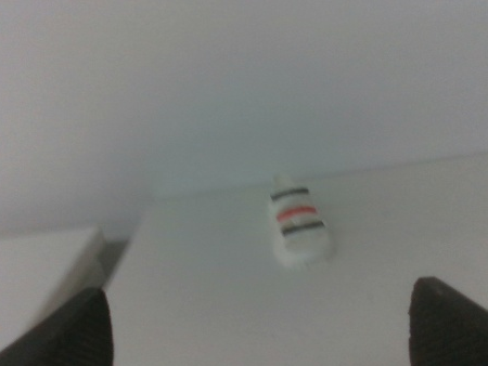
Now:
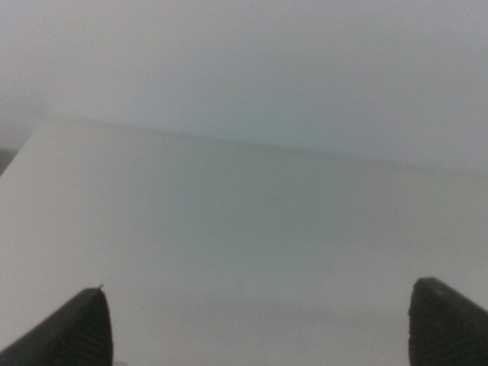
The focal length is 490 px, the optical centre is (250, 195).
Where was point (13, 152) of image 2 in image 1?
[127, 239]
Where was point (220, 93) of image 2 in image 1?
[298, 132]
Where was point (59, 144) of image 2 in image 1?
[165, 219]
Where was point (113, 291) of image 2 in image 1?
[241, 335]
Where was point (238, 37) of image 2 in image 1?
[300, 75]
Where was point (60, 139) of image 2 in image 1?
[165, 215]
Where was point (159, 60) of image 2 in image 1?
[235, 118]
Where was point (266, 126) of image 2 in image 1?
[351, 150]
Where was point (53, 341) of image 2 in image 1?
on the gripper
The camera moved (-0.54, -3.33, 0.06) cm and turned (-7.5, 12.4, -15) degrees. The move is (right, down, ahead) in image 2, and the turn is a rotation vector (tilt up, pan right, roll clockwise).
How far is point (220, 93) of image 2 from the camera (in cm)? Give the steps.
Match in image 1: (298, 132)
Lens distortion: small
Without the rotation = (298, 132) rotated by (7.5, -12.4, 15) degrees = (216, 67)
Parallax in y = 67 - 93 = -26 px
Pixels from centre = 67 - 195 = -128 px
Depth = (focal length * move down - pixels from centre * move ahead) / parallax = (490 * (-3.33) - (-128) * 0.06) / (-26) = (-1631.7 - (-7.68)) / (-26) = -1624.02 / (-26) = 62.5 cm
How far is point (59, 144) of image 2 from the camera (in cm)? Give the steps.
Match in image 1: (165, 219)
Lens distortion: small
Without the rotation = (165, 219) rotated by (7.5, -12.4, 15) degrees = (55, 116)
Parallax in y = 116 - 144 = -28 px
Pixels from centre = 116 - 195 = -79 px
Depth = (focal length * move down - pixels from centre * move ahead) / parallax = (490 * (-3.33) - (-79) * 0.06) / (-28) = (-1631.7 - (-4.74)) / (-28) = -1626.96 / (-28) = 58.1 cm
